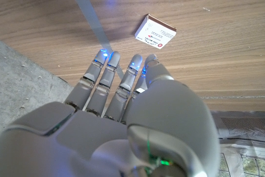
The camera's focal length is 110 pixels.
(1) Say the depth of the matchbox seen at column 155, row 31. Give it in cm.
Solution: 17.3 centimetres
